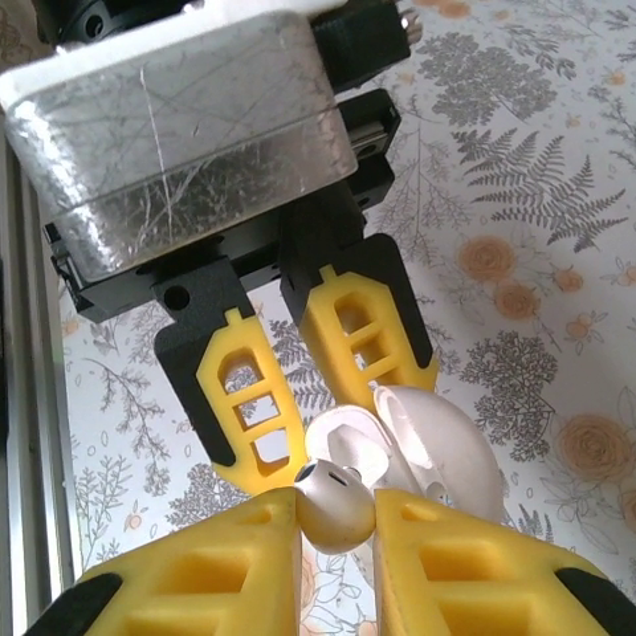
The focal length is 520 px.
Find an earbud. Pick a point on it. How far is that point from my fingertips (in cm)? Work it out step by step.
Where the fingertips would meet: pixel (336, 514), depth ≈ 9.3 cm
Earbud: pixel (335, 513), depth ≈ 8.6 cm
Ahead = object depth - fingertip depth = 8.6 - 9.3 = -0.7 cm
Right of the fingertips ≈ 0.0 cm
Down from the fingertips ≈ -0.3 cm
Distance = √(ahead² + right² + down²) = √((-0.7)² + 0.0² + (-0.3)²) = 0.8 cm
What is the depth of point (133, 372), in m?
0.377
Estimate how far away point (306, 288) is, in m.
0.133
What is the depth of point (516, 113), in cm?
44.8
